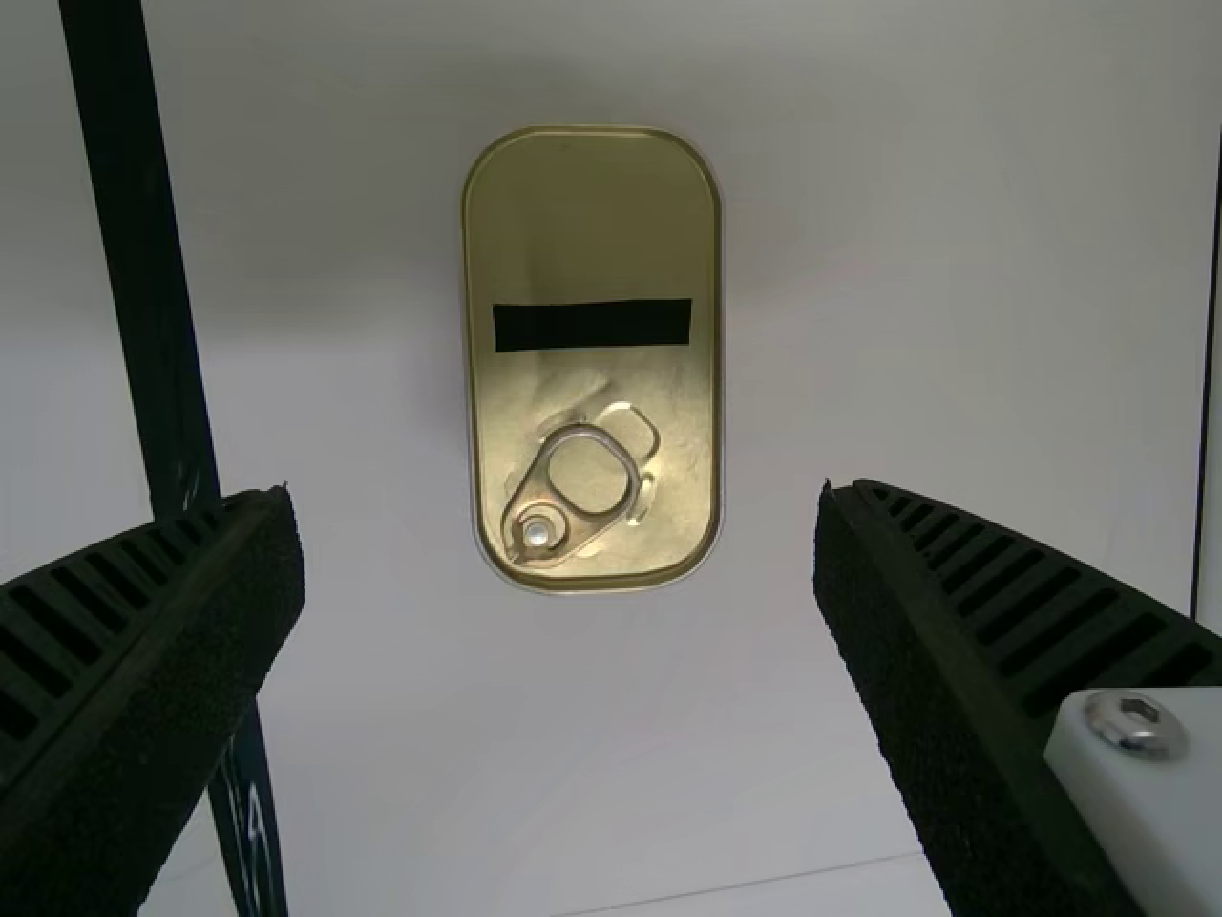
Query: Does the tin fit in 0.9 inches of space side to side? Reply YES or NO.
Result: NO
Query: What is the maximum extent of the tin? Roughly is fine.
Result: roughly 4 inches
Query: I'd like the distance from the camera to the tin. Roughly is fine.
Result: roughly 6 inches
